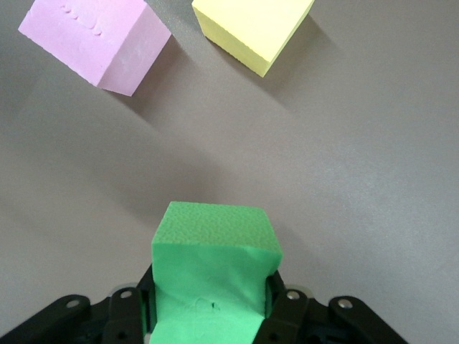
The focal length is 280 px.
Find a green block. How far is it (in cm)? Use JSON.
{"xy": [217, 252], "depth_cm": 12.5}
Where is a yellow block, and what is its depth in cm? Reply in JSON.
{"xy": [252, 29], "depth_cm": 17.1}
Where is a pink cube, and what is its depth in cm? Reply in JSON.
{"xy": [110, 41], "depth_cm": 17.6}
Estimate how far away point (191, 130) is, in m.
0.242
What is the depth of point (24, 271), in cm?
27.3
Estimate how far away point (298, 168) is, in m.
0.244
